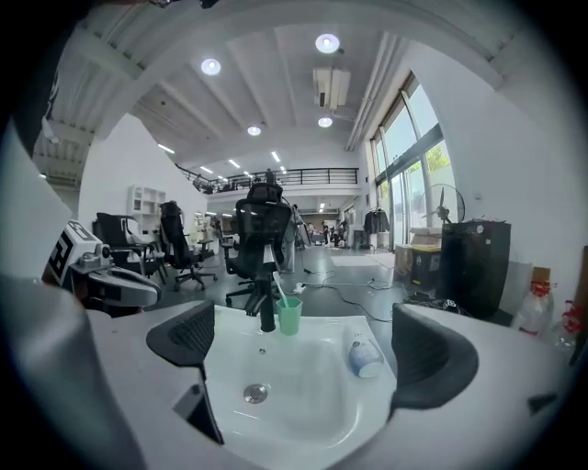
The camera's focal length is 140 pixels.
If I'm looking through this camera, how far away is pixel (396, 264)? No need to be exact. 2.5 meters
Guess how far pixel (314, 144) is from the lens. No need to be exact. 6.4 meters
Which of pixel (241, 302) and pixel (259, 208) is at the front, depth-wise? Pixel (259, 208)
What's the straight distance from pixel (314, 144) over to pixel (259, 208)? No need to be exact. 7.2 meters
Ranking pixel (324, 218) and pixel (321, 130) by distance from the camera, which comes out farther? Pixel (324, 218)
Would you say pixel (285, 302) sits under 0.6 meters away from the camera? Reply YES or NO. YES
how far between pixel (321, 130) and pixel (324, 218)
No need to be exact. 4.8 meters
